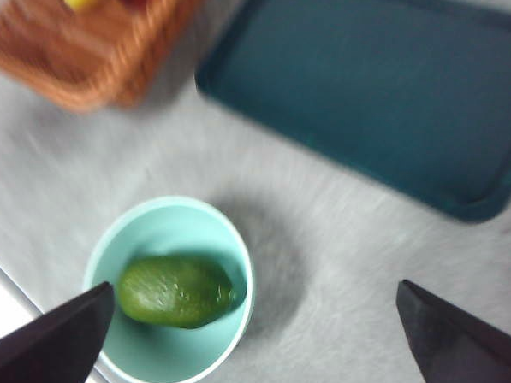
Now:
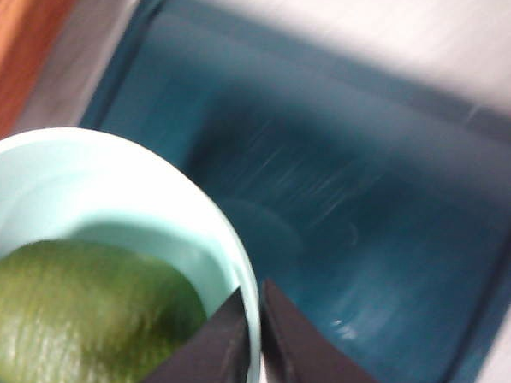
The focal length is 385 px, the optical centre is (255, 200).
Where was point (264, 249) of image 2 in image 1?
[343, 107]
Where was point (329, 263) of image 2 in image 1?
[391, 116]
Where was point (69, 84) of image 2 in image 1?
[219, 8]
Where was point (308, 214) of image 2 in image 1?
[378, 83]
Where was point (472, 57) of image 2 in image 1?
out of view
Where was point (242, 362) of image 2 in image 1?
on the gripper
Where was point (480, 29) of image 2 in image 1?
out of view
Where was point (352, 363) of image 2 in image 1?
on the gripper
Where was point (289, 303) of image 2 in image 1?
on the gripper
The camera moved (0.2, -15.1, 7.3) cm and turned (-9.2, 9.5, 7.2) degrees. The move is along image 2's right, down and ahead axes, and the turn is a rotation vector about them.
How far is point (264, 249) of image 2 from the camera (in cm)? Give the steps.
Same point in image 1: (343, 107)
Lens distortion: small
Without the rotation = (343, 107) rotated by (9.2, -9.5, -7.2) degrees = (264, 34)
Disparity in y = 34 - 249 = -215 px
Pixels from centre = 34 - 200 = -166 px
Depth = (focal length * move down - pixels from centre * move ahead) / disparity = (385 * (-15.1) - (-166) * 7.3) / (-215) = (-5813.5 - (-1211.8)) / (-215) = -4601.7 / (-215) = 21.4 cm
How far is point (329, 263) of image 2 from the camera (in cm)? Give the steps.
Same point in image 1: (391, 116)
Lens distortion: small
Without the rotation = (391, 116) rotated by (9.2, -9.5, -7.2) degrees = (312, 40)
Disparity in y = 40 - 263 = -223 px
Pixels from centre = 40 - 200 = -160 px
Depth = (focal length * move down - pixels from centre * move ahead) / disparity = (385 * (-15.1) - (-160) * 7.3) / (-223) = (-5813.5 - (-1168)) / (-223) = -4645.5 / (-223) = 20.8 cm
